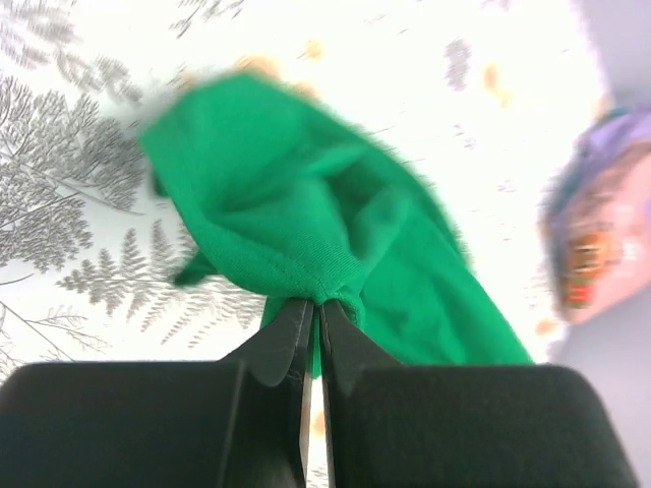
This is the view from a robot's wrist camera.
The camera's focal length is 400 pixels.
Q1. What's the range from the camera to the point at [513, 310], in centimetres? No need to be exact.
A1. Around 58 cm.

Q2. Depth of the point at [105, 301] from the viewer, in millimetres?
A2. The point at [105, 301] sits about 257 mm away.

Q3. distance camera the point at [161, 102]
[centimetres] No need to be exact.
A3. Looks like 25 cm.

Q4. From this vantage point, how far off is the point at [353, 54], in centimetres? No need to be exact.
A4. Approximately 33 cm.

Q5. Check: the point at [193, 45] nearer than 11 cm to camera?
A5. No.

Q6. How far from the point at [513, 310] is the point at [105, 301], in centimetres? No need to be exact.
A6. They're about 54 cm apart.

